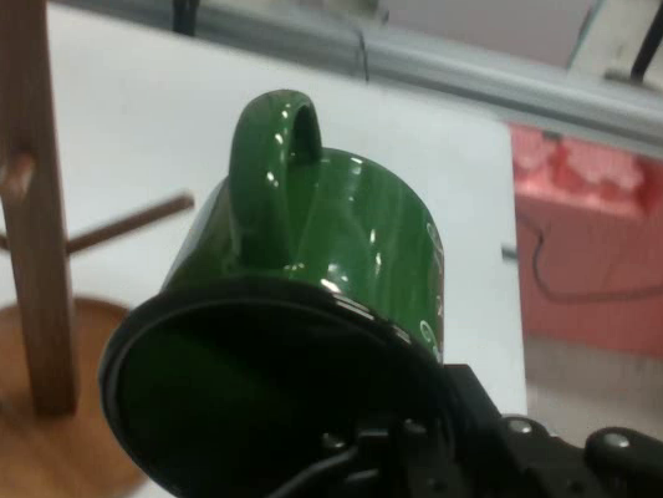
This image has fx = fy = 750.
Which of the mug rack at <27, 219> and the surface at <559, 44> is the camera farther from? The surface at <559, 44>.
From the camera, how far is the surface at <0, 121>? About 0.280 metres.
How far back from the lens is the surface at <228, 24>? About 0.907 metres.
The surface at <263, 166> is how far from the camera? About 0.137 metres.
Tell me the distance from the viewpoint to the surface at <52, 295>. About 0.362 metres.
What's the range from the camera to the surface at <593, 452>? About 0.136 metres.
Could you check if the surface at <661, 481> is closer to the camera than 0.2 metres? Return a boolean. True
